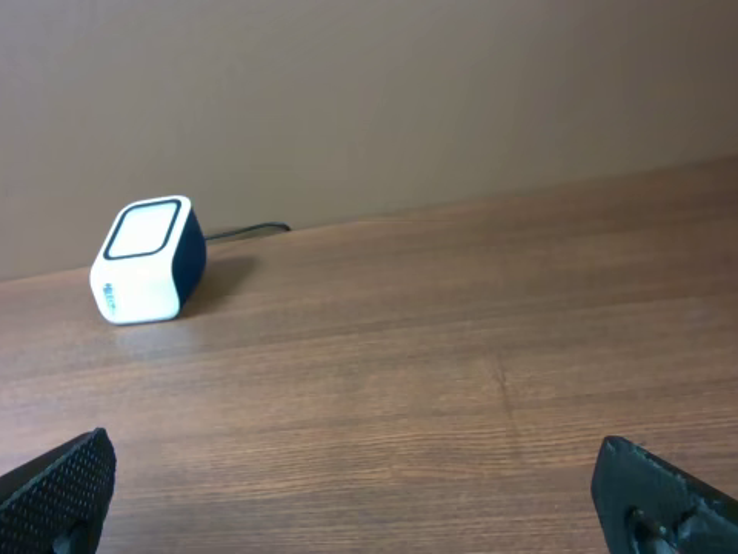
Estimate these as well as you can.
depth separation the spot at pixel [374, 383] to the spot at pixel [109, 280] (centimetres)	11.6
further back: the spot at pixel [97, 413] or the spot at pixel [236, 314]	spot at pixel [236, 314]
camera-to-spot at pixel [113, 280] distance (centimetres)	47.6
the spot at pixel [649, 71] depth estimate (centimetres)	53.5
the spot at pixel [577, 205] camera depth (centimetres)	54.8
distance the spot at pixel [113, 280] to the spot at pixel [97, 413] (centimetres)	14.1
